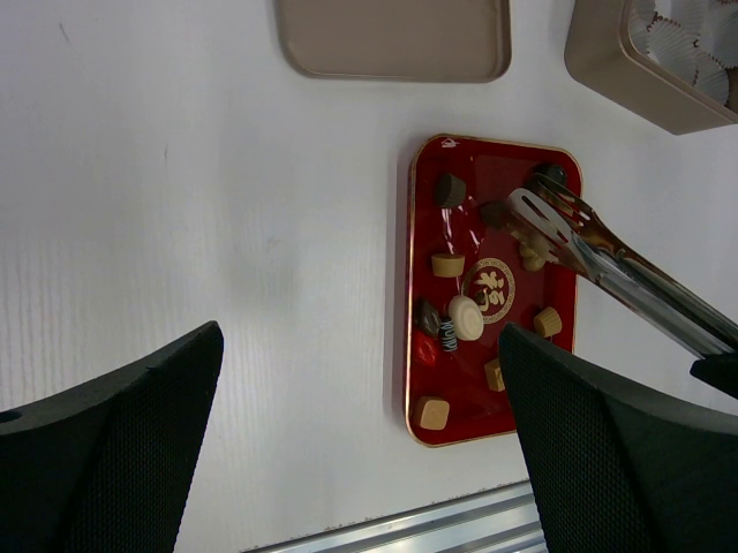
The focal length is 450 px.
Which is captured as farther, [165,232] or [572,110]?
[572,110]

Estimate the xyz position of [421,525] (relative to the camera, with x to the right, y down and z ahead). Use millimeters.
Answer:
(43, 205, 373)

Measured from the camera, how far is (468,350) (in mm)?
375

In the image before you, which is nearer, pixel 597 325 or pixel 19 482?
pixel 19 482

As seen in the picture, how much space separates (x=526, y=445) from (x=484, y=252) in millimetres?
262

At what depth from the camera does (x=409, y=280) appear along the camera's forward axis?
1.113ft

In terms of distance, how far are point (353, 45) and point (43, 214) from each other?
0.736ft

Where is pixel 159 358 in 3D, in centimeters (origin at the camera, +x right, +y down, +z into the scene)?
(-5.1, 2.0, 11.0)

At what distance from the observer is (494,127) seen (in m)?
0.371

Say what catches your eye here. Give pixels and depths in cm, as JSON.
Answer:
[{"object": "bench", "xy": [209, 207], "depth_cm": 28.9}, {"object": "cups", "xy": [680, 47], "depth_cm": 41.2}]

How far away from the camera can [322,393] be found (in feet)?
1.083

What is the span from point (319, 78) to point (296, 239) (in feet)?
0.366

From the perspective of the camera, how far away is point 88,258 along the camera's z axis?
0.264 m

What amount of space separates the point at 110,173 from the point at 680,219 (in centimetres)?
52.6

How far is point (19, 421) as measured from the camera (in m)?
0.074

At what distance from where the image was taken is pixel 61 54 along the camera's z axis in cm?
25.1

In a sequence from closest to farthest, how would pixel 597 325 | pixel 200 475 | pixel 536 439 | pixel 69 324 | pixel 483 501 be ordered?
pixel 536 439 → pixel 69 324 → pixel 200 475 → pixel 483 501 → pixel 597 325

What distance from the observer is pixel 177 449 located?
114mm
